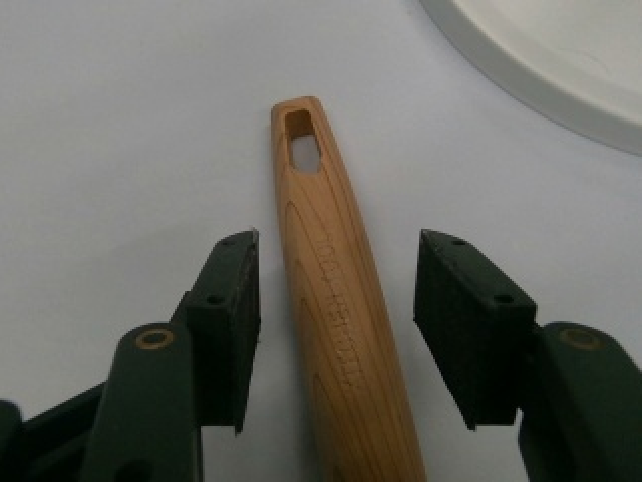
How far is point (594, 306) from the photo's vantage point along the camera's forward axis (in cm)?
12.9

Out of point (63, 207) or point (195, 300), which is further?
point (63, 207)

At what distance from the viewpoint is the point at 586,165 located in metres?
0.141

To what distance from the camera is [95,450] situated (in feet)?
0.152

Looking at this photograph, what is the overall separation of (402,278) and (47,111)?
0.125m

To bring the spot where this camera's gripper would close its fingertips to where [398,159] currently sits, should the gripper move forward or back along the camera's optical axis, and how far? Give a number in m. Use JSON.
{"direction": "forward", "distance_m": 0.024}

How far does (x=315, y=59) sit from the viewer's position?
148mm

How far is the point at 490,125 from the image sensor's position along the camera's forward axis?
143 mm

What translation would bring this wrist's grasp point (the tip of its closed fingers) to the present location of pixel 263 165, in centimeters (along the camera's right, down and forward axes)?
(-2.0, -3.1, 2.1)

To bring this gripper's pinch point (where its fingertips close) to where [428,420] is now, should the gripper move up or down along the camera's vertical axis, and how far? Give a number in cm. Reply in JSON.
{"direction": "down", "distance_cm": 4.0}

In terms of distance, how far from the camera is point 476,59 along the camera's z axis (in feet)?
0.483

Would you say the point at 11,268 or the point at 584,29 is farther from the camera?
the point at 584,29

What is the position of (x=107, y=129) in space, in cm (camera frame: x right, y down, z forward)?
(-6.9, -3.6, 13.6)

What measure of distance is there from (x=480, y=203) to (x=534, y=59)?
0.049 meters

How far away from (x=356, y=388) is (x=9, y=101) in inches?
5.59

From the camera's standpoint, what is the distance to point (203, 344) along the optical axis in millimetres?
70

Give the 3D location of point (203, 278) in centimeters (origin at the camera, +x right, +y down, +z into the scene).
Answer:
(-2.1, 0.7, 7.8)

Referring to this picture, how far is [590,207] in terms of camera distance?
5.41 inches

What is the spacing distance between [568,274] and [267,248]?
3.47 inches

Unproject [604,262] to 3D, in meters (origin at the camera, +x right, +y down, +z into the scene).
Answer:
(0.083, 0.006, 0.133)

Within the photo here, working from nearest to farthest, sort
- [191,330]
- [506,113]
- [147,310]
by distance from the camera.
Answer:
[191,330] < [147,310] < [506,113]

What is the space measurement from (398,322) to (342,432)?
3.8 centimetres

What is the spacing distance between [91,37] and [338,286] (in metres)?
0.124

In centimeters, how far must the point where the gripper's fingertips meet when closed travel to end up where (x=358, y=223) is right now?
1.4

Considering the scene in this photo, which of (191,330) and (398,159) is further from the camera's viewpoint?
(398,159)

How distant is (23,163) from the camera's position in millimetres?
131

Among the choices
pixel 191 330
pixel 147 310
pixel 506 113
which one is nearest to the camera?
pixel 191 330
